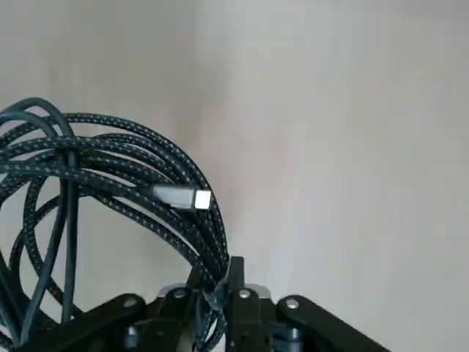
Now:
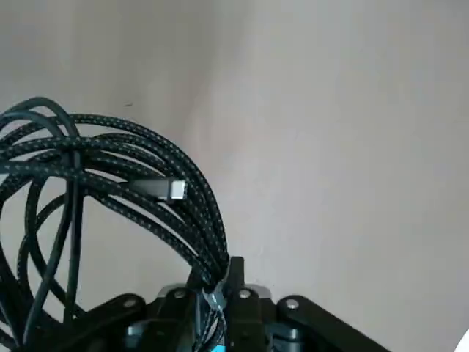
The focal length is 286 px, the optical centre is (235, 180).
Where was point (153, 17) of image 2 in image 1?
[141, 50]
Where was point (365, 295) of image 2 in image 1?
[402, 336]
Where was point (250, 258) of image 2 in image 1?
hidden
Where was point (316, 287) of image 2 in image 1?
hidden
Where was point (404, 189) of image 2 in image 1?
[432, 212]
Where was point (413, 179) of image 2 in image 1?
[441, 200]
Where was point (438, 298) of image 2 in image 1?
out of view
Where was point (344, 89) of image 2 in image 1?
[357, 110]
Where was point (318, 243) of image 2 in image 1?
[343, 282]
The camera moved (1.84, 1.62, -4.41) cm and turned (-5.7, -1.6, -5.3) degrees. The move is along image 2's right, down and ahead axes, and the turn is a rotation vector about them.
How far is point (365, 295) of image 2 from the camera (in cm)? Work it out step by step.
Same point in image 1: (402, 336)
Lens distortion: small
With the camera's turn undone = (402, 336) rotated by (5.7, 1.6, 5.3) degrees = (391, 317)
Parallax in x = 391 − 365 = 26 px
Pixels from centre = 391 − 235 = 156 px
Depth = (focal length × move right − pixels from centre × move ahead) / parallax = (286 × 1.84 − 156 × (-4.41)) / 26 = (526.24 − (-687.96)) / 26 = 1214.2 / 26 = 46.7 cm
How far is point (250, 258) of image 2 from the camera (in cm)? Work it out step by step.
Same point in image 1: hidden, so can't triangulate
Depth ≈ 44.5 cm
